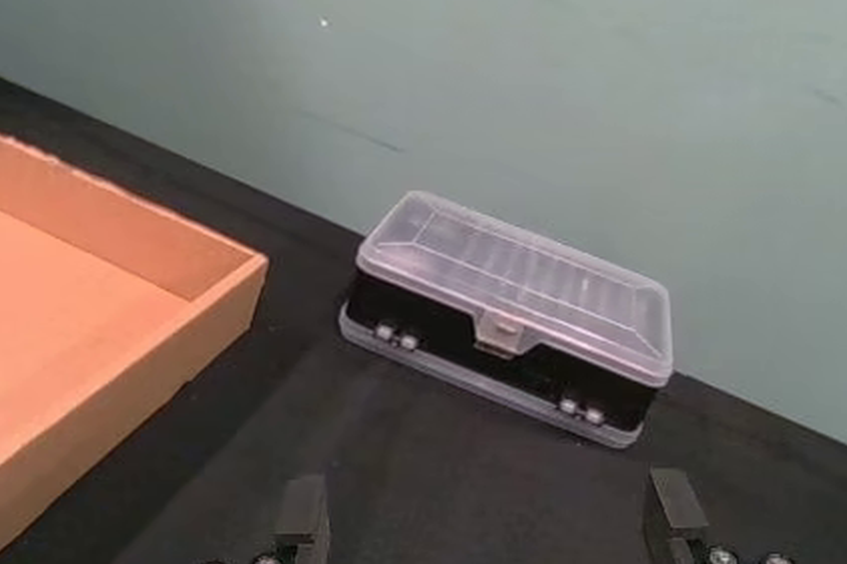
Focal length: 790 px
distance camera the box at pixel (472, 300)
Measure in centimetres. 36.4 cm
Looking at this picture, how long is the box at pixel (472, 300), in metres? 0.152 m
